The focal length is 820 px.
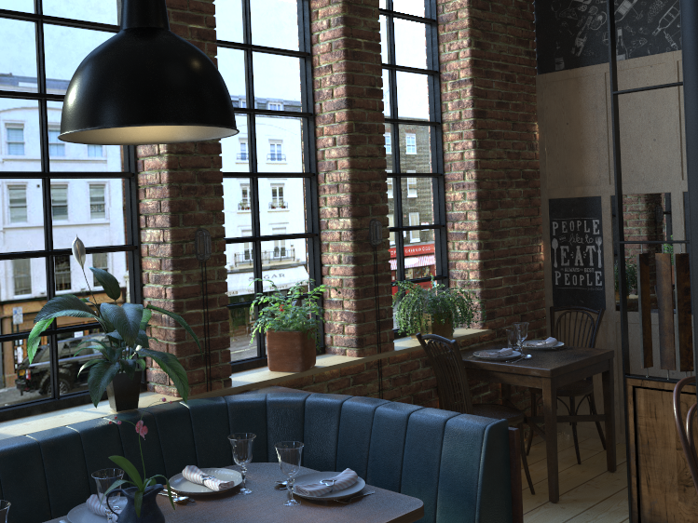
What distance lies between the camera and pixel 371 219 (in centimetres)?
462

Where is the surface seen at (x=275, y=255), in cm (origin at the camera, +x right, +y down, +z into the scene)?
(-40, -3, 447)

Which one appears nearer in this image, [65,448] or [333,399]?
[65,448]

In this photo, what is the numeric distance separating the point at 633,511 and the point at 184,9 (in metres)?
3.02

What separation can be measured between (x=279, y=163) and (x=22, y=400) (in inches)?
73.5

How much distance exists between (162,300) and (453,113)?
2.61 metres

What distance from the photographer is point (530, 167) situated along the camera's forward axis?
5886 mm

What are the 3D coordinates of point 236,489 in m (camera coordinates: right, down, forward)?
(-0.39, 0.80, 2.89)

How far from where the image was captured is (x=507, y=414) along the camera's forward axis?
474 centimetres

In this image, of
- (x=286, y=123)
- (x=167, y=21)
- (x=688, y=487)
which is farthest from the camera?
(x=286, y=123)

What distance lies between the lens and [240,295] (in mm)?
4287

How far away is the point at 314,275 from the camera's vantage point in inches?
185

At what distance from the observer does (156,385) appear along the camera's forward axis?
376cm

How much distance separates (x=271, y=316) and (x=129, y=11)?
2.42 m

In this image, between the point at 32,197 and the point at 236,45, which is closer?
the point at 32,197

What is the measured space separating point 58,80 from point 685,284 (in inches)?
112

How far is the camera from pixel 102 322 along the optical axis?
324 cm

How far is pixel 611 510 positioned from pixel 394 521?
2325 millimetres

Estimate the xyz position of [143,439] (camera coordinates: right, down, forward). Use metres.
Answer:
(-0.83, 0.72, 3.28)

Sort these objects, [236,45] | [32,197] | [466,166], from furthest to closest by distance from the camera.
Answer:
[466,166] → [236,45] → [32,197]

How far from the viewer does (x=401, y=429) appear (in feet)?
10.8

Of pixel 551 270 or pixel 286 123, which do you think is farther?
pixel 551 270

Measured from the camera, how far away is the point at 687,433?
10.5ft
